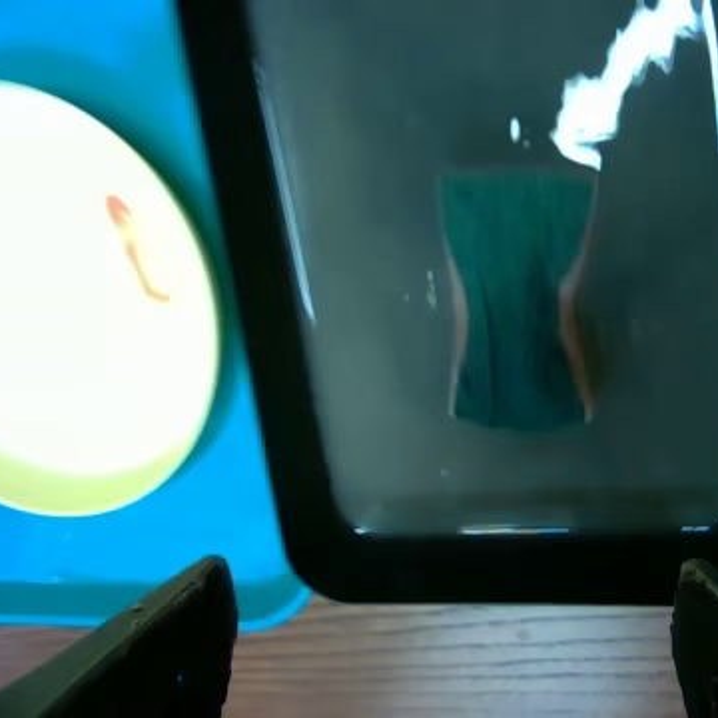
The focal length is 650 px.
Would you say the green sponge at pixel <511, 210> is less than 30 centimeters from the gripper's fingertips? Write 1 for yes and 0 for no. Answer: 1
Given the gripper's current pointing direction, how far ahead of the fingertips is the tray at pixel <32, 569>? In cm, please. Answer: 19 centimeters
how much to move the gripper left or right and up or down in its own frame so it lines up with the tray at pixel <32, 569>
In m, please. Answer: 0.22 meters left; 0.17 meters down
